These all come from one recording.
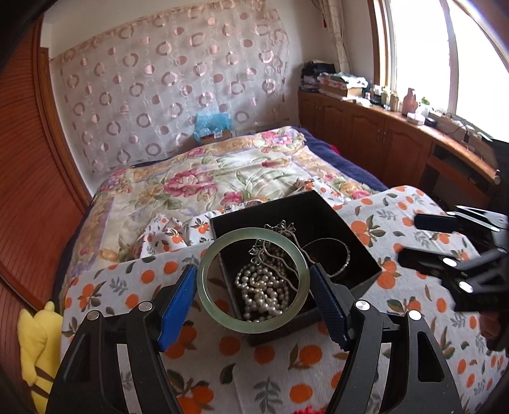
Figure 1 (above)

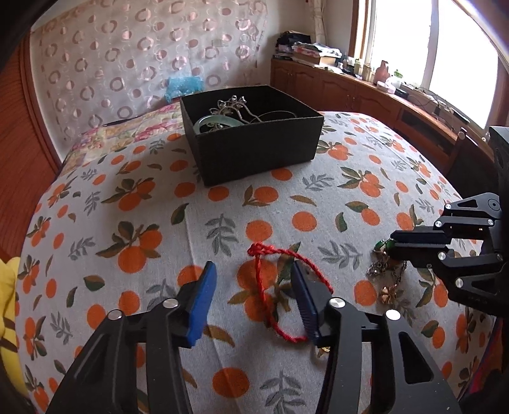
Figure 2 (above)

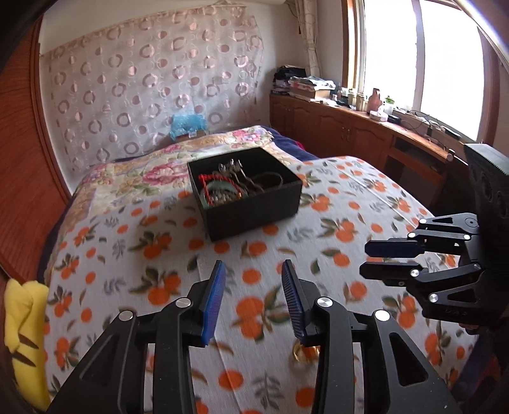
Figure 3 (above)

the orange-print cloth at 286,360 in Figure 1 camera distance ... 0.14 m
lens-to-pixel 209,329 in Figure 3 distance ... 0.07 m
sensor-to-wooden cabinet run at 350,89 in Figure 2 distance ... 1.10 m
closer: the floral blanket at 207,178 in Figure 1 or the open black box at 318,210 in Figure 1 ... The open black box
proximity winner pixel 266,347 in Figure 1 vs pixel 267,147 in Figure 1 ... Pixel 266,347 in Figure 1
